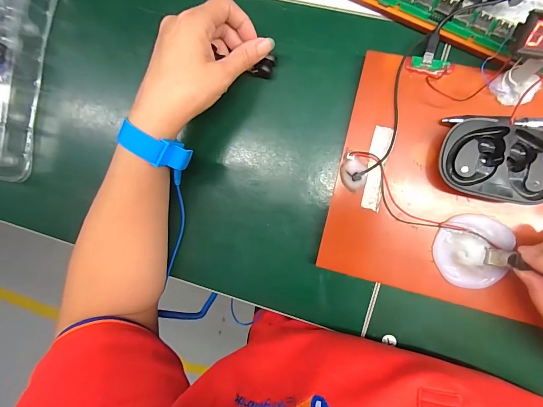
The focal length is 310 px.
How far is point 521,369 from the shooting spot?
0.270m

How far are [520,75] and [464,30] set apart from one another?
6.2cm

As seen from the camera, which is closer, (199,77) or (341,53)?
(199,77)

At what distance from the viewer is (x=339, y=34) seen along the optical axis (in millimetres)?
293

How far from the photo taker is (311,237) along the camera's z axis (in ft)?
1.002

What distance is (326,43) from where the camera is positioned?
298 mm

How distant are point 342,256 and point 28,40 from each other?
0.397 meters

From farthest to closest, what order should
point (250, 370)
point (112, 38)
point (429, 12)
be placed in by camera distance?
point (112, 38)
point (429, 12)
point (250, 370)

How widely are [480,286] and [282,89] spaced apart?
25.3 centimetres

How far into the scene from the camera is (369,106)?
0.279 m

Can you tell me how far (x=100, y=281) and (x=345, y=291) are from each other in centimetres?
21.8

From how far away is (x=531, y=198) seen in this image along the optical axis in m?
0.228

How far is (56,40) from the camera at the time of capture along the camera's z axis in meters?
0.361

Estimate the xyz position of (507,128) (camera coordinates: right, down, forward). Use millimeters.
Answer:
(181, -57, 229)

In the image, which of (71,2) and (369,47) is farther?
(71,2)

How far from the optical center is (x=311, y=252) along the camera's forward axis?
30.4cm

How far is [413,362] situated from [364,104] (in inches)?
8.65

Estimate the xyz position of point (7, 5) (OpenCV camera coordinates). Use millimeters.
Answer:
(-272, -206, 345)

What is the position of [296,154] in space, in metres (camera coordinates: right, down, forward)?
(0.026, -0.049, 0.309)

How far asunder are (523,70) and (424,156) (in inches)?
3.76

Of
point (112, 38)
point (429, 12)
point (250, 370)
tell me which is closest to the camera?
point (250, 370)

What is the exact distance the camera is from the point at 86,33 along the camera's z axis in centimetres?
35.7

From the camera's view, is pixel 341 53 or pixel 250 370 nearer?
pixel 250 370
